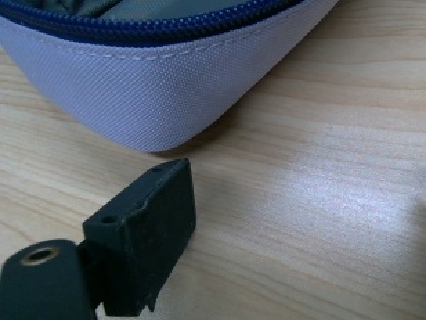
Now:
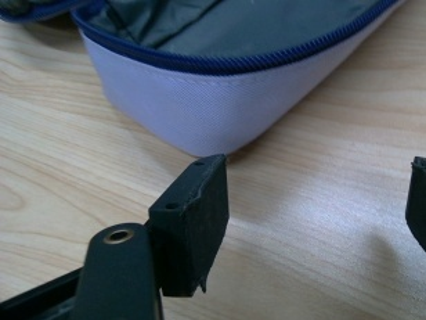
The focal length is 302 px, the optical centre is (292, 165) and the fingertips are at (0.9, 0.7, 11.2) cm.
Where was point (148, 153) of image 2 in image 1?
[86, 147]
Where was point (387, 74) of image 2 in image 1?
[370, 42]
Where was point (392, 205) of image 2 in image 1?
[378, 199]
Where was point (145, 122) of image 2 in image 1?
[71, 111]
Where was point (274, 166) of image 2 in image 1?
[238, 158]
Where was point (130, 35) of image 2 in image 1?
[61, 3]
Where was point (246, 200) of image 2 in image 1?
[204, 200]
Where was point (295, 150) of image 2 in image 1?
[263, 137]
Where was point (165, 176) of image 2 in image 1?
[106, 175]
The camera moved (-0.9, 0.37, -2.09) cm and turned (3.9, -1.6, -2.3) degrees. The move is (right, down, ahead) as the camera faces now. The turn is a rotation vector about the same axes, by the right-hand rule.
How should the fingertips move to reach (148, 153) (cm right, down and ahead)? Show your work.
Same point in image 1: (86, 147)
Lens distortion: small
With the camera's turn undone = (86, 147) rotated by (-3.9, 1.6, 2.3) degrees = (99, 160)
Shift in x = 99 − 148 = -49 px
Pixels from centre = 99 − 292 = -193 px
Depth = (focal length × move right − pixels from centre × move ahead) / shift = (302 × (-0.9) − (-193) × (-2.09)) / (-49) = (-271.8 − 403.37) / (-49) = -675.17 / (-49) = 13.8 cm
Right of the camera = (x − centre x) × depth / focal length = (148 − 292) × 13.8 / 302 = -6.6 cm
Down from the camera = (y − centre y) × depth / focal length = (153 − 165) × 13.8 / 302 = -0.5 cm
From the fingertips = (right, down, depth) − fingertips = (-6.6, -0.5, 13.8) − (0.9, 0.7, 11.2) = (-7.5, -1.2, 2.6) cm
If I closed now, would that point be between the fingertips? no
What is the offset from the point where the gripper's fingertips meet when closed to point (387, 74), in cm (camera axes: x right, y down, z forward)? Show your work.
Same point in image 1: (370, 42)
Lens distortion: small
With the camera's turn undone = (370, 42) rotated by (-3.9, 1.6, 2.3) degrees = (381, 68)
Shift in x = 381 − 387 = -6 px, too small to triangulate
Estimated depth ≈ 16.1 cm
Right of the camera = (x − centre x) × depth / focal length = (387 − 292) × 16.1 / 302 = 5.1 cm
Down from the camera = (y − centre y) × depth / focal length = (74 − 165) × 16.1 / 302 = -4.9 cm
From the fingertips = (right, down, depth) − fingertips = (5.1, -4.9, 16.1) − (0.9, 0.7, 11.2) = (4.2, -5.6, 4.9) cm
If I closed now, would that point be between the fingertips? no
